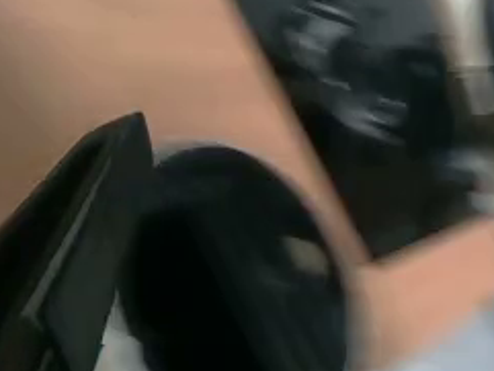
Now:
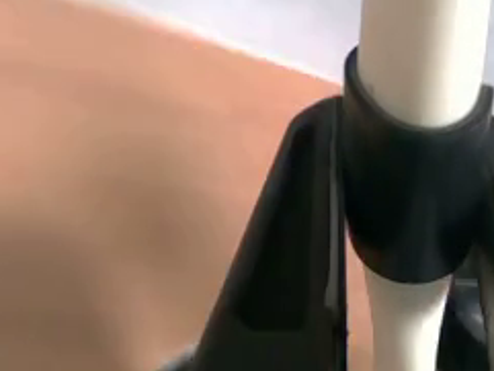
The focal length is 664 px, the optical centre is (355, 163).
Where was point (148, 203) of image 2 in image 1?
out of view
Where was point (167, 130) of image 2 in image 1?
out of view
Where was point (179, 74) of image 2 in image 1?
out of view
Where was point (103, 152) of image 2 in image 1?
out of view
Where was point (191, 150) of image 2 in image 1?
out of view
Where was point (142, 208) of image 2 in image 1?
out of view
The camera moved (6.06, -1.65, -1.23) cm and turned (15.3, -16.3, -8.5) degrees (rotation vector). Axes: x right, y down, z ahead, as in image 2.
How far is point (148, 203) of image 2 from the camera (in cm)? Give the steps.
Match in image 1: out of view, so can't triangulate
Estimated depth ~ 54.6 cm
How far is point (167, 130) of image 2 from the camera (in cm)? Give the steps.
Match in image 1: out of view, so can't triangulate
Estimated depth ~ 60.5 cm
